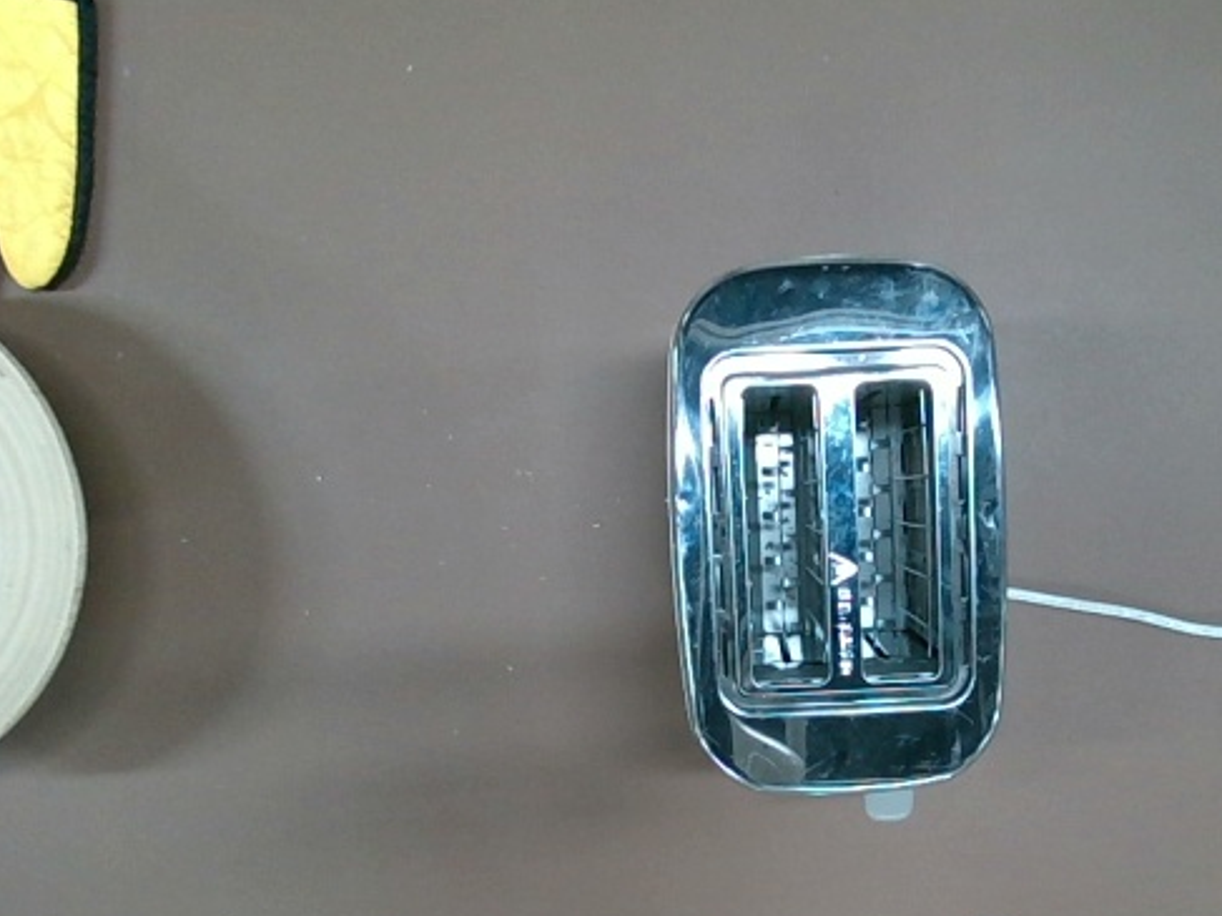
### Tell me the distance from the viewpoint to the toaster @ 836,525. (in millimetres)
450

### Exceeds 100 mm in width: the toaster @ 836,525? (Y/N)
Y

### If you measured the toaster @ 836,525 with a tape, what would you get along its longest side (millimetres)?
244

